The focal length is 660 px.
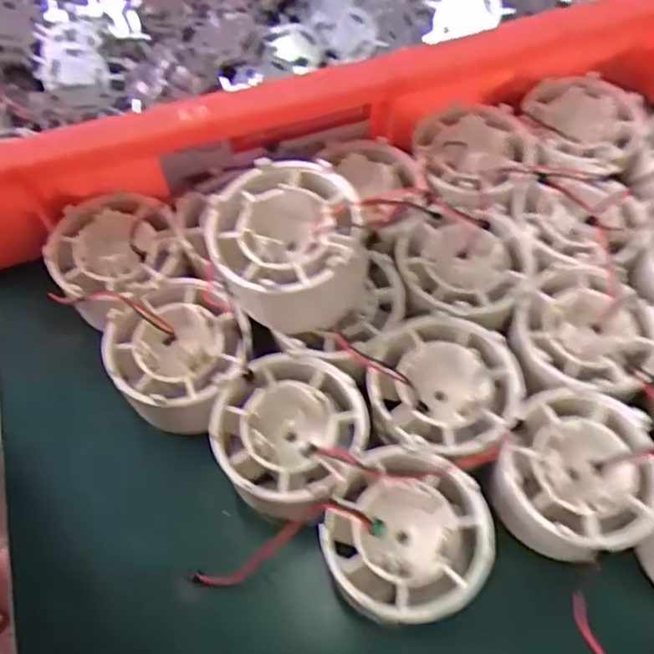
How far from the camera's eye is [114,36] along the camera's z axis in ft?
1.208

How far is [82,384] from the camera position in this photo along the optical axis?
0.277 meters

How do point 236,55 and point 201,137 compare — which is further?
point 236,55

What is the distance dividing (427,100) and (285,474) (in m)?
0.166

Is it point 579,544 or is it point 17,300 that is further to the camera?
point 17,300

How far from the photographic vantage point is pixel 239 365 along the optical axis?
0.236m

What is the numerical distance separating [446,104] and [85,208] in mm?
161

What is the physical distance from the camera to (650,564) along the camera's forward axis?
0.723ft

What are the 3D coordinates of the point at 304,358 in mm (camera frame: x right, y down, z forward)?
(-8, 11, 239)

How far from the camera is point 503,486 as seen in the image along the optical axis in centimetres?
21.7

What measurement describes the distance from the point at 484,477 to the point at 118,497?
13.5 cm

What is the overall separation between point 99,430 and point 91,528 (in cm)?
4.0

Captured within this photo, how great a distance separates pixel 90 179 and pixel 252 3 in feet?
0.555

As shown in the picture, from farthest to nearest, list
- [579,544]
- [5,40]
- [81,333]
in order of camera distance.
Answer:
[5,40] → [81,333] → [579,544]

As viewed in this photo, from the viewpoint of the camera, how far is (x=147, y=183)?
0.905ft

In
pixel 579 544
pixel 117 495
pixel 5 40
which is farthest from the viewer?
pixel 5 40

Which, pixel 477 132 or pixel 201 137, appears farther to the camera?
pixel 477 132

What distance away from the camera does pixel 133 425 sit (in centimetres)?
26.6

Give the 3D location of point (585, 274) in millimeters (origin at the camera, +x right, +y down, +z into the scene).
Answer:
(99, -20, 254)

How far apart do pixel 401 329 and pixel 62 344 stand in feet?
0.489

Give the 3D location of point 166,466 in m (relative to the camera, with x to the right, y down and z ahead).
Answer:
(-0.062, 0.054, 0.256)

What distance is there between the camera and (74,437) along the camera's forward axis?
26.1 cm

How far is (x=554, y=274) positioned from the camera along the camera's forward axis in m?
0.254
